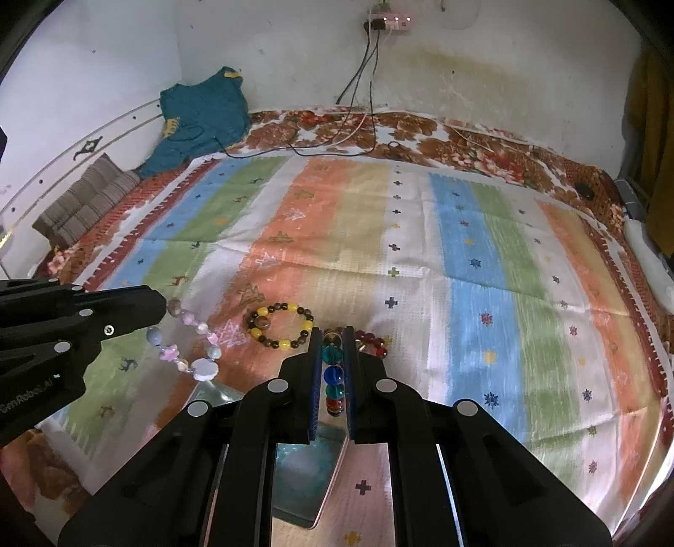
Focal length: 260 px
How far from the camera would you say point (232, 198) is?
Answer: 20.8 in
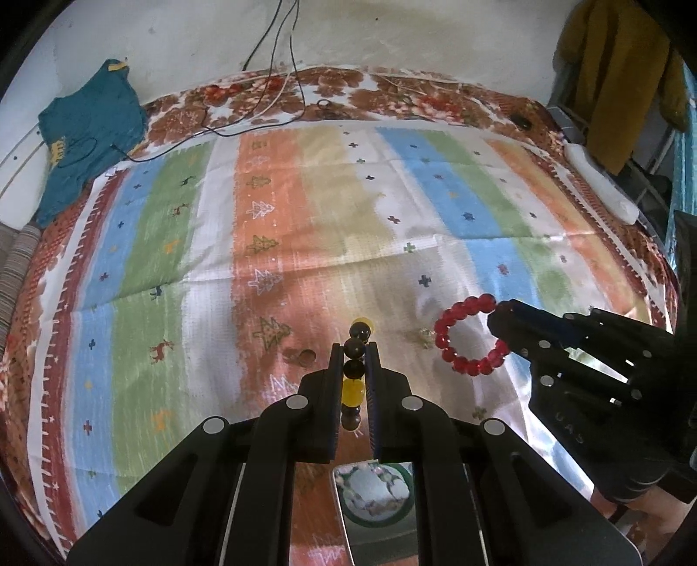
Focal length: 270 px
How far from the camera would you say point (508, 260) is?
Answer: 14.7 in
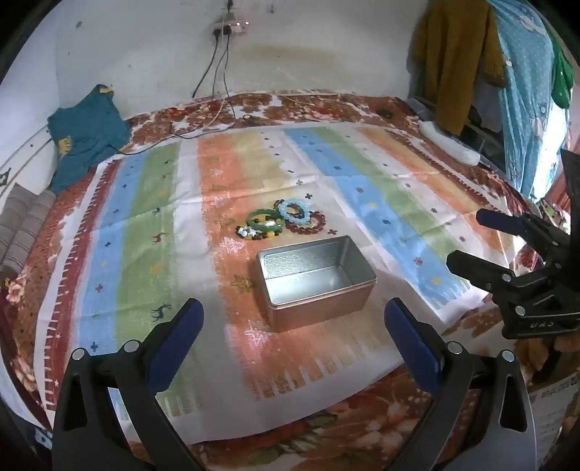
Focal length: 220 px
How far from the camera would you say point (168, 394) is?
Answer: 7.5 in
